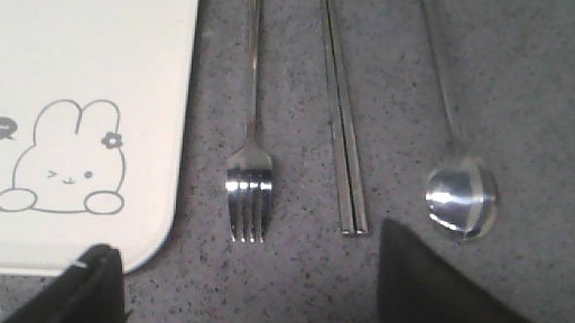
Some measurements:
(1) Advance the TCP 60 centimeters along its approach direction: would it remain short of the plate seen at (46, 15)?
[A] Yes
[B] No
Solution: B
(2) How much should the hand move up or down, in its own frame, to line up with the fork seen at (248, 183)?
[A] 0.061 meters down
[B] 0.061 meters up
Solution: A
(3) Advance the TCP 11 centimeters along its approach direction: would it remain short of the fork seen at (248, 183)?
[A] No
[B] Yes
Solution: B
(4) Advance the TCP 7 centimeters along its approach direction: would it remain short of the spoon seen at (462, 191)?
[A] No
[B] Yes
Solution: B
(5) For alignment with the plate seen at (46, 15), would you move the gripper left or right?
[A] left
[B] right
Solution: A
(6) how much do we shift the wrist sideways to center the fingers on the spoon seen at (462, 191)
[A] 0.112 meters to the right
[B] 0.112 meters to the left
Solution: A
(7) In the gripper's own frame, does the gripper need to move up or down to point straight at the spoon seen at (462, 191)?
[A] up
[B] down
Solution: B
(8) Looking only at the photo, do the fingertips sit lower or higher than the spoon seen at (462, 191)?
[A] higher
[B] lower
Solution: B
